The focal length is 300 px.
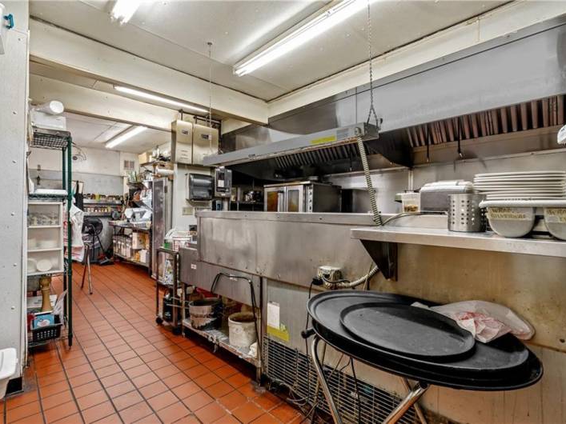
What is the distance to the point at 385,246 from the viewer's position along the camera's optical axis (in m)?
1.58

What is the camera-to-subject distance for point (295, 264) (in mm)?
2035

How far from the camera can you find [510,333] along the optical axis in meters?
1.10

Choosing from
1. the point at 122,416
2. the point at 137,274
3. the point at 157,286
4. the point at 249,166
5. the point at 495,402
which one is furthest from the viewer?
the point at 137,274

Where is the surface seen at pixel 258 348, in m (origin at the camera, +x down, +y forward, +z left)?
(1.03, 2.28, 0.18)

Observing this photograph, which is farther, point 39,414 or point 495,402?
point 39,414

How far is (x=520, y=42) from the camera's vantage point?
7.61 ft

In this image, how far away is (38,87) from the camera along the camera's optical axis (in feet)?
13.5

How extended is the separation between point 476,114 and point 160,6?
119 inches

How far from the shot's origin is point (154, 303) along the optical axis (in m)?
4.31

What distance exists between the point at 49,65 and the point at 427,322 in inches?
161

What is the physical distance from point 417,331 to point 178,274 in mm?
2700

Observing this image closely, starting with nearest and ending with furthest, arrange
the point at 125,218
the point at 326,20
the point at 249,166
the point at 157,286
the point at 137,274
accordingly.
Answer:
the point at 326,20
the point at 157,286
the point at 249,166
the point at 137,274
the point at 125,218

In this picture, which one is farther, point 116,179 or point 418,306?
point 116,179

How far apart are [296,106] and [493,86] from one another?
2682 mm

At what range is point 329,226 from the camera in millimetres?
1861

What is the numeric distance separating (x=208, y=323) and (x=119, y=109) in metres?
3.79

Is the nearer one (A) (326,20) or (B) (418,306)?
(B) (418,306)

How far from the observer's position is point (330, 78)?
4058mm

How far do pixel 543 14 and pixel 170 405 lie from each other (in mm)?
4163

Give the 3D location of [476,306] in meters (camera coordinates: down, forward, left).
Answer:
(0.41, 1.26, -0.83)

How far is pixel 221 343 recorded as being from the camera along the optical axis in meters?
2.53

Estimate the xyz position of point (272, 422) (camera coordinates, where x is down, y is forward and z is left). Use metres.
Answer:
(1.32, 1.89, 0.06)
